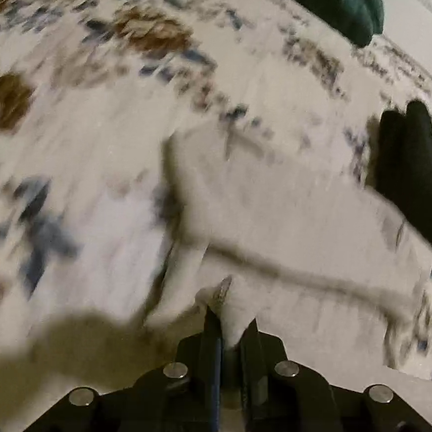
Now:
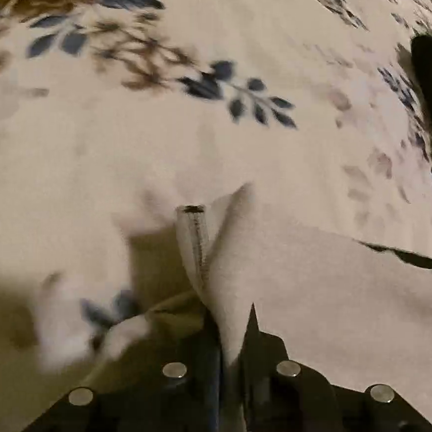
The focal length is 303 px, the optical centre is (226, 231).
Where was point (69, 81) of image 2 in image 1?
[163, 96]
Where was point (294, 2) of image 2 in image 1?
[298, 78]
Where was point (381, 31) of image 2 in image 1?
[360, 104]
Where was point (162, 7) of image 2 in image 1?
[215, 67]
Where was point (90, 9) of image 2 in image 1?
[175, 57]
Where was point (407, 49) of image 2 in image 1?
[377, 118]
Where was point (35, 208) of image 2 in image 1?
[141, 144]
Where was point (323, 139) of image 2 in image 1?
[287, 156]
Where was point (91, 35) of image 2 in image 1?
[175, 75]
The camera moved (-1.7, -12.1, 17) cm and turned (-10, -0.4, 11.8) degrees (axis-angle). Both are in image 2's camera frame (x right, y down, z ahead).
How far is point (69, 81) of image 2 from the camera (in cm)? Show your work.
Match in image 1: (163, 96)
Lens distortion: too large to triangulate
Depth by eye ≈ 17.0 cm
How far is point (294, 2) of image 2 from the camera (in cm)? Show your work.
Match in image 1: (298, 78)
Lens distortion: too large to triangulate
Depth by eye ≈ 29.8 cm
